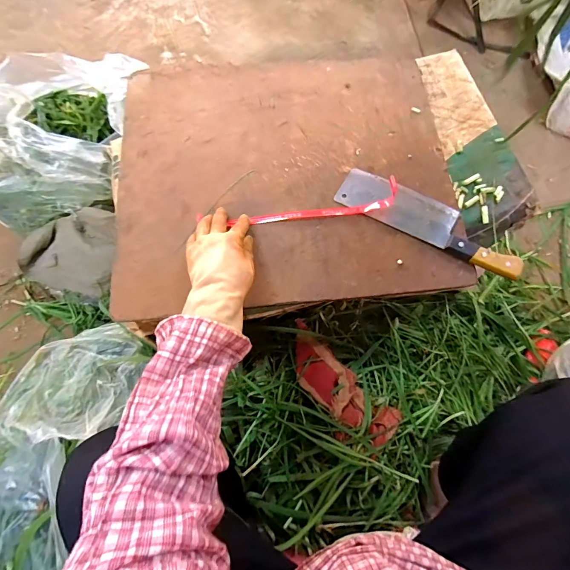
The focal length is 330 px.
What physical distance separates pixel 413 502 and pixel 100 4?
1.761 meters

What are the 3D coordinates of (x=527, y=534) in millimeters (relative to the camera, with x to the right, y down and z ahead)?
(310, 319, 417)

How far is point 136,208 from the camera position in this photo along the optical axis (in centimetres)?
50.8

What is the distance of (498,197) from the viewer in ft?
1.634

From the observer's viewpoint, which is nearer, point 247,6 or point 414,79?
point 414,79

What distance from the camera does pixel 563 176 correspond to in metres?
0.896

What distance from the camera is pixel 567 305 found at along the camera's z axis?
80.3 centimetres

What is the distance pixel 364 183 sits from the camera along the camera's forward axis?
50.0 centimetres

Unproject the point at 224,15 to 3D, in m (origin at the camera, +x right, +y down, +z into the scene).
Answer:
(-0.214, -0.954, 1.158)

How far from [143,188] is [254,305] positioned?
0.881 ft

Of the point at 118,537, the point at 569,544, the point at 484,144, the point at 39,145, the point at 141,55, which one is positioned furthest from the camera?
the point at 141,55

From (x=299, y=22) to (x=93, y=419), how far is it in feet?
4.298

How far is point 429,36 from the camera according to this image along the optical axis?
1.078 m

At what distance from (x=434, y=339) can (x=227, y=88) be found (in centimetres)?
63.3

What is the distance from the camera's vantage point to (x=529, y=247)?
852 millimetres

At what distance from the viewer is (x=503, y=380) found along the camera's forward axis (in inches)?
29.08

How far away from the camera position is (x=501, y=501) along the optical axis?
1.464 feet

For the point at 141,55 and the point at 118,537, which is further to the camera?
the point at 141,55

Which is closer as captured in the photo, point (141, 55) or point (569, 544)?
point (569, 544)

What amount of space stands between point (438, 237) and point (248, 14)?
3.820 feet

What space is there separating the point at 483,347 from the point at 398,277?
404 millimetres

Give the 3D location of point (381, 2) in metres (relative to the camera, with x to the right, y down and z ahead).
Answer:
(0.335, -0.984, 1.138)

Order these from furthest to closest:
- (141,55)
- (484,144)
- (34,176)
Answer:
(141,55) > (34,176) > (484,144)
